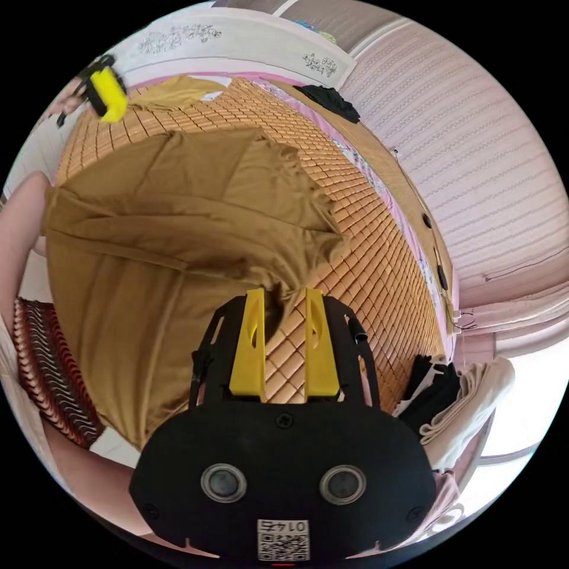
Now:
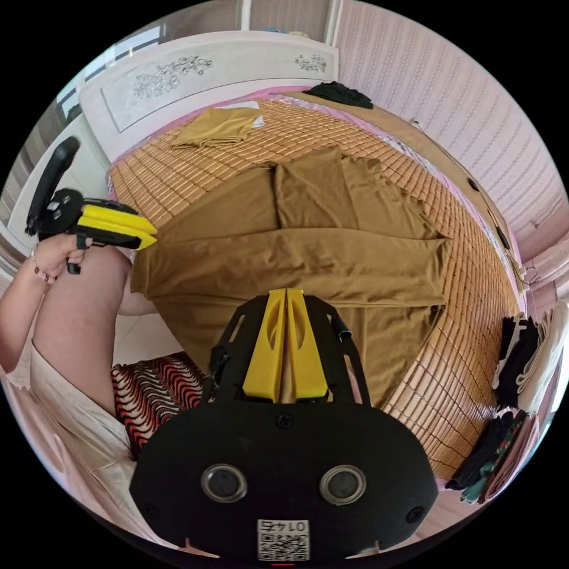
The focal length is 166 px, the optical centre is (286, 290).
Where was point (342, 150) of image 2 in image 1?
[266, 134]
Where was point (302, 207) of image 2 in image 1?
[171, 175]
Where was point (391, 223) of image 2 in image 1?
[271, 210]
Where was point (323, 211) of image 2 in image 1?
[188, 181]
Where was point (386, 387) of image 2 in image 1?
[185, 385]
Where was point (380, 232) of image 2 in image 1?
[248, 214]
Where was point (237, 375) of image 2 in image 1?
on the gripper
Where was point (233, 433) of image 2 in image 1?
on the gripper
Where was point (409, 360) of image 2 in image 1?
hidden
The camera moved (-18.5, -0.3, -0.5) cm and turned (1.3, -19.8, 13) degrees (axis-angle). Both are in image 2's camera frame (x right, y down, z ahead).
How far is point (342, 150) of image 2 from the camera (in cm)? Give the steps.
Match in image 1: (266, 134)
Lens distortion: too large to triangulate
Estimated depth ≈ 35.9 cm
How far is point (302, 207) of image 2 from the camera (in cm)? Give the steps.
Match in image 1: (171, 175)
Lens distortion: too large to triangulate
Estimated depth ≈ 27.4 cm
